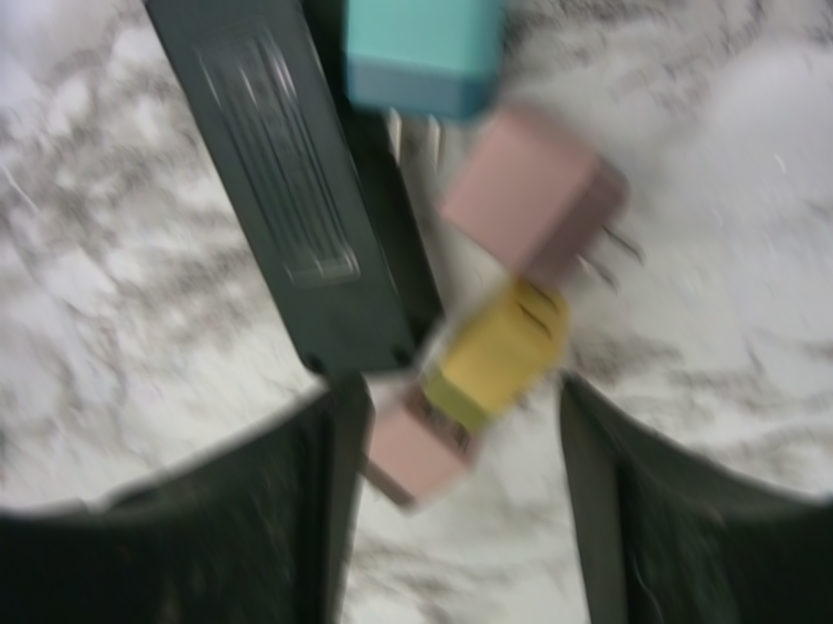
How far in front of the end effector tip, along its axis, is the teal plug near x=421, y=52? About 7.2 centimeters.
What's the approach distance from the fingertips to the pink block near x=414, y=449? About 2.3 centimeters.
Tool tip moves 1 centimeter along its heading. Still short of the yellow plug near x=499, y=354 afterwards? Yes.
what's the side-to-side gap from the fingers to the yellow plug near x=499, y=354 1.1 centimeters to the right.
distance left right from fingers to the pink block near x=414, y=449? 2.1 centimeters to the left.
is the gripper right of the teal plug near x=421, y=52 Yes.
